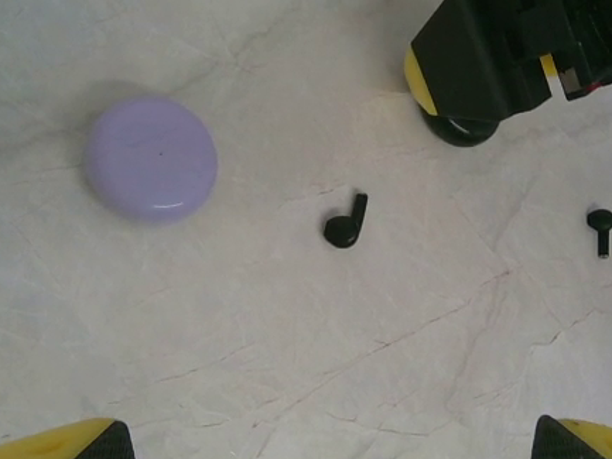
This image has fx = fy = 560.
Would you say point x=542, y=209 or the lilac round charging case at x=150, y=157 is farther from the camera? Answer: Point x=542, y=209
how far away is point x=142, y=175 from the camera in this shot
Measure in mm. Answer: ~207 mm
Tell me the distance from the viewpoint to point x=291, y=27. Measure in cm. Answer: ~27.3 cm
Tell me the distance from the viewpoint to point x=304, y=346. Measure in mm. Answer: ~249 mm
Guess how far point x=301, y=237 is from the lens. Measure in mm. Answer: ~257 mm
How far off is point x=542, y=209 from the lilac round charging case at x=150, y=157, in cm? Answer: ~24.5 cm
